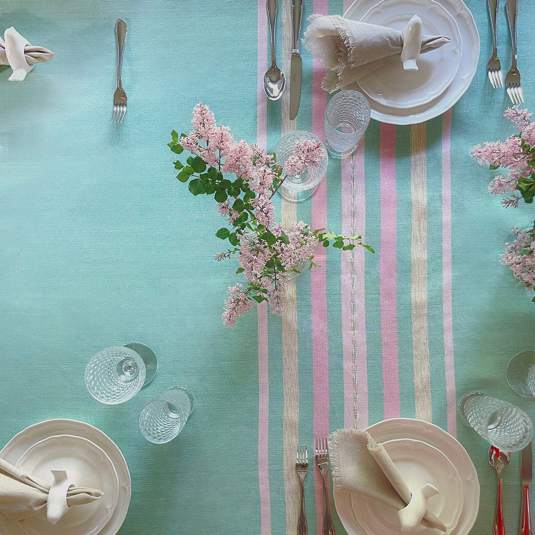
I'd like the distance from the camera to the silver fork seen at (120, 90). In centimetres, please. 128 cm
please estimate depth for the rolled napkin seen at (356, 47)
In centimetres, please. 119 cm
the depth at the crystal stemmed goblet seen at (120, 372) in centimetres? 120 cm
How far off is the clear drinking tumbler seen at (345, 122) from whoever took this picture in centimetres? 124 cm
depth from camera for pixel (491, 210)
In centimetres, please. 126 cm
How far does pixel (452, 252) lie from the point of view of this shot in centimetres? 126 cm
